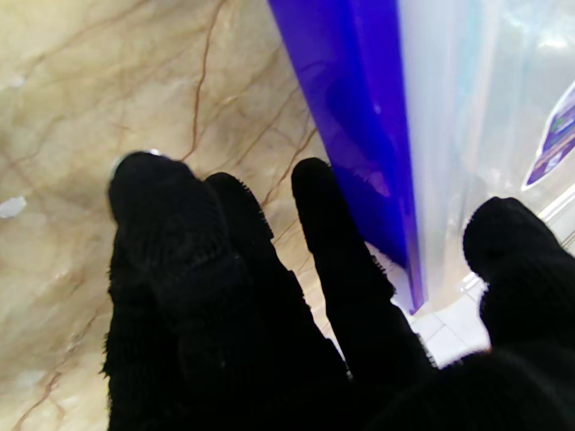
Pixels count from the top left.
1. The spot at pixel 240,337 is how far from the camera (centimetres)? Just the number.
6.8
2. Give the depth of the spot at pixel 111,45 relative to the camera. (Unit: centimetres) Just the number.
9.0
3. I need to know: is the spot at pixel 180,205 over 9 centimeters from the camera? (yes/no)
No.
4. the spot at pixel 62,145 vs the spot at pixel 5,395, which is further away
spot at pixel 5,395
5. Camera distance of the spot at pixel 213,65 (centimetres)? Just the number.
10.7
6. i need the depth for the spot at pixel 48,342
(Unit: centimetres) Just the number.
14.7
7. how far is the spot at pixel 111,45 from the spot at pixel 180,205 in real life
(Unit: centimetres) Just the number.
5.5
